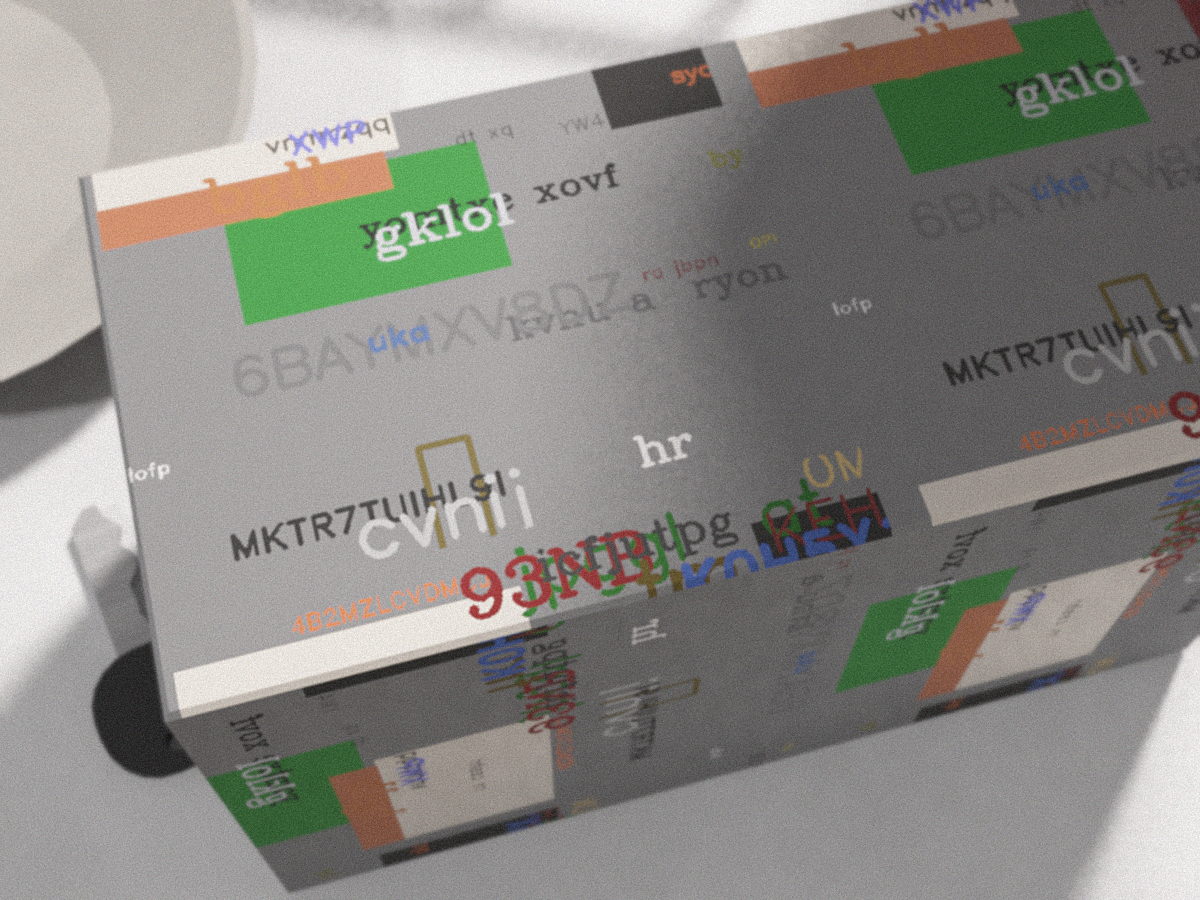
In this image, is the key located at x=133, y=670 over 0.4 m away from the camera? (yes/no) No
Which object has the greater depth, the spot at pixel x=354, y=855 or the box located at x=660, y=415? The spot at pixel x=354, y=855
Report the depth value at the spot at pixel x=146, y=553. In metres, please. 0.198 m
